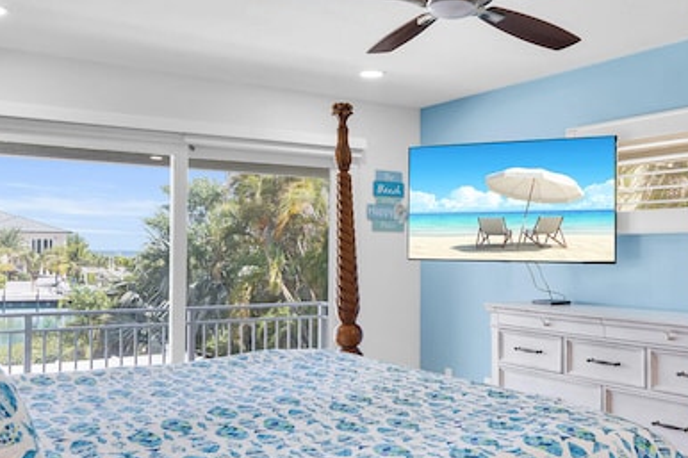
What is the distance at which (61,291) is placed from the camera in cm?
432

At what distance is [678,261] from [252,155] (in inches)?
107

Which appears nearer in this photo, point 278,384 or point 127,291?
point 278,384

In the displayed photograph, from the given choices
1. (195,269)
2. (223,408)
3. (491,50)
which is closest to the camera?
(223,408)

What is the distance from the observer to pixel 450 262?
5.17m

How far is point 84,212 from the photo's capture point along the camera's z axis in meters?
4.24

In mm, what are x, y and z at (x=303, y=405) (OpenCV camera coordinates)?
(-120, 532, 2066)

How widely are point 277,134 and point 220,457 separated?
131 inches

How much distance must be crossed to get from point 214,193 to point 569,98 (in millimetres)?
2379

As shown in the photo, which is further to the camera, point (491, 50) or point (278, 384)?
point (491, 50)

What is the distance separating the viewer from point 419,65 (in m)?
4.16

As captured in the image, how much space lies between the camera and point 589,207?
3.82m

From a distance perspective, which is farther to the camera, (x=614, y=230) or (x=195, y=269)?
(x=195, y=269)

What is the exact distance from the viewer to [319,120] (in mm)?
4954

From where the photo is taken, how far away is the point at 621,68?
3970 mm

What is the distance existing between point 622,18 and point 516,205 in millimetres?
1217

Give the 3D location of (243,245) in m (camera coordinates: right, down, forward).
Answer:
(-0.70, 0.11, 4.85)

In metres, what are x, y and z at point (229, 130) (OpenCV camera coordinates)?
(-0.74, -0.63, 4.53)

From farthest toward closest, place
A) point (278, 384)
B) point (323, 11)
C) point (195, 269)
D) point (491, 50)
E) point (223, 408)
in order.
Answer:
point (195, 269), point (491, 50), point (323, 11), point (278, 384), point (223, 408)

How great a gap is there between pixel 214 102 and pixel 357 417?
307 cm

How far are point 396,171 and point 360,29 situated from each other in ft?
6.37

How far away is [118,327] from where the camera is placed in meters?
4.59

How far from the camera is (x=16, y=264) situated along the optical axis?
4071 mm
